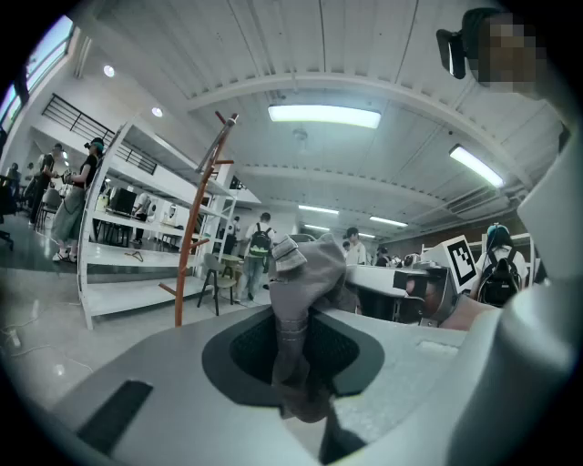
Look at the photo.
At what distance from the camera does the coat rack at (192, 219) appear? 0.50 meters.
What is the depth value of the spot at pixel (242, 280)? 2.40 meters.
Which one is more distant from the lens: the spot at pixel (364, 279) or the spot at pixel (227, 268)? The spot at pixel (227, 268).
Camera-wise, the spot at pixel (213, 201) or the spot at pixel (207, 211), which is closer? The spot at pixel (207, 211).
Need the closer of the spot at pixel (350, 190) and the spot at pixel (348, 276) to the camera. The spot at pixel (348, 276).
